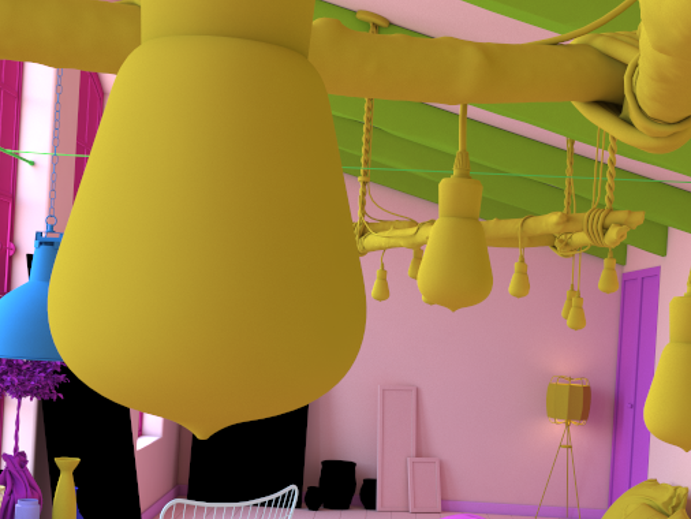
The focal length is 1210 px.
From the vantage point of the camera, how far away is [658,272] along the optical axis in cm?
1086

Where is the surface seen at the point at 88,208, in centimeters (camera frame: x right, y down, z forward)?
(-8, -2, 37)

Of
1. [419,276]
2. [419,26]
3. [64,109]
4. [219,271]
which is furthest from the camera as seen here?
[64,109]

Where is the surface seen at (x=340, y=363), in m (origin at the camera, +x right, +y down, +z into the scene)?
(0.00, 0.03, 0.37)

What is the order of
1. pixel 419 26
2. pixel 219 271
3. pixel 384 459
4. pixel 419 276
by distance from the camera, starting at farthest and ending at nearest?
1. pixel 384 459
2. pixel 419 26
3. pixel 419 276
4. pixel 219 271

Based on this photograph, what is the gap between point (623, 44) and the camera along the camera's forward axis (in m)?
1.58

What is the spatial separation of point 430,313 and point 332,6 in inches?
236

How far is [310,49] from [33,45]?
0.32 metres

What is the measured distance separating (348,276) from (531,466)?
12.4 m

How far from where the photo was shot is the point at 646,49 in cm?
114

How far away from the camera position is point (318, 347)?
36 centimetres

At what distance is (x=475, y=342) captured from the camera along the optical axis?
41.0 ft

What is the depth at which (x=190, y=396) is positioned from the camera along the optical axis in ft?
1.17

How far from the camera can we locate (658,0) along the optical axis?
0.99 meters

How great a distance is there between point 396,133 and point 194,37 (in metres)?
8.63

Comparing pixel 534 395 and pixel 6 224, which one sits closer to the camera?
pixel 6 224

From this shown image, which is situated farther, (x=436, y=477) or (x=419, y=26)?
(x=436, y=477)

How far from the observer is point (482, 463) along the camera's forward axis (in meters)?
12.4

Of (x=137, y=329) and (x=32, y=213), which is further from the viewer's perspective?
(x=32, y=213)

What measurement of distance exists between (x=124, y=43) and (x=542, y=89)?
542 millimetres

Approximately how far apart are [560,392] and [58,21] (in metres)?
11.0

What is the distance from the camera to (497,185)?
10708mm

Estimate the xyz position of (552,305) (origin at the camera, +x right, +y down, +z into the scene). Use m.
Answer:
(2.15, 0.48, 12.50)
